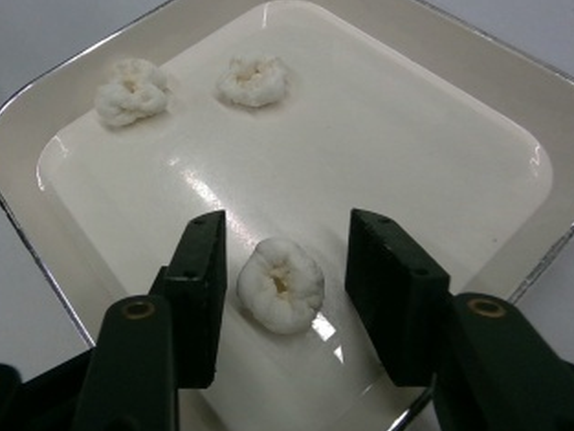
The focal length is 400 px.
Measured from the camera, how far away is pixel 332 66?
0.15 metres

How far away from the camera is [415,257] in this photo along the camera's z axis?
2.90 inches

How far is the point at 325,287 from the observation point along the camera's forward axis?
11.3 centimetres

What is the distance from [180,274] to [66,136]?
0.10 metres

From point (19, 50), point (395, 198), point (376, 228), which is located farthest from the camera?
point (19, 50)

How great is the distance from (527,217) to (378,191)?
0.139 ft

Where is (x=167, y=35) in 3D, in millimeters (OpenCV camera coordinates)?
(-47, -71, 153)

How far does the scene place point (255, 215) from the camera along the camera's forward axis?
0.12 m

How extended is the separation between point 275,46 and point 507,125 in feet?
0.29

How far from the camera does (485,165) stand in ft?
0.43

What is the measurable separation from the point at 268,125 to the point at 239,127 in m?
0.01

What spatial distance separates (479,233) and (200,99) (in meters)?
0.10

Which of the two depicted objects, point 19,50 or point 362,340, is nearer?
point 362,340

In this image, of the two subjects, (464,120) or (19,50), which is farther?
(19,50)

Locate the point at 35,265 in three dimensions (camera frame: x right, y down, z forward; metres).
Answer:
(-0.079, 0.016, 0.119)

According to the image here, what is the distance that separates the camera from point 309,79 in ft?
0.49

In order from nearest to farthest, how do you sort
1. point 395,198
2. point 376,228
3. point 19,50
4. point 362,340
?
point 376,228 → point 362,340 → point 395,198 → point 19,50

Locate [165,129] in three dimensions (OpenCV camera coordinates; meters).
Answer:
(-0.044, -0.031, 0.141)

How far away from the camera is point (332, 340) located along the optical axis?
10.5cm

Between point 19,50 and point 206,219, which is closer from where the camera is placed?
point 206,219

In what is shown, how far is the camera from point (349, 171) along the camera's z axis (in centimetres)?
13.1

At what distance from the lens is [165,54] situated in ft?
0.51
